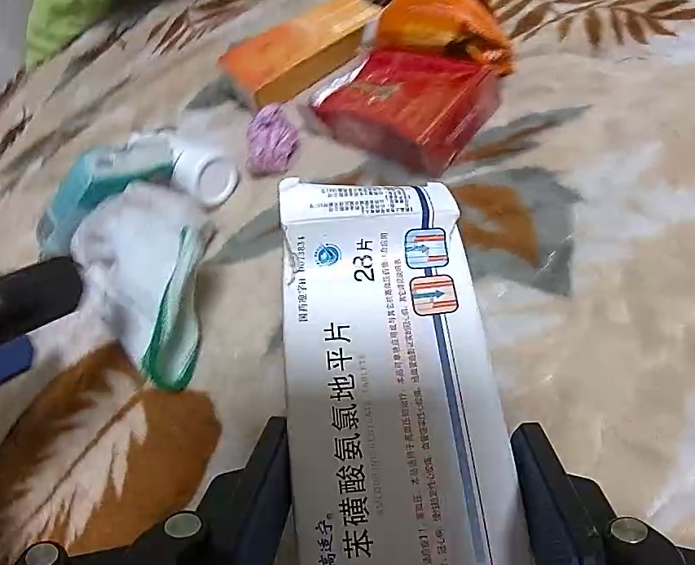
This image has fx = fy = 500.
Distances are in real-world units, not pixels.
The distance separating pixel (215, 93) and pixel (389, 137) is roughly 16cm.
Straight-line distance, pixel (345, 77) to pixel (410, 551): 23cm.
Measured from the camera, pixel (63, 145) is 38cm away.
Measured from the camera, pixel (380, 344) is 12cm away.
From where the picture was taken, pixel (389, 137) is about 21cm away.
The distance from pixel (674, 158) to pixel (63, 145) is 44cm.
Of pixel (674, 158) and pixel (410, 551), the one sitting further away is pixel (674, 158).
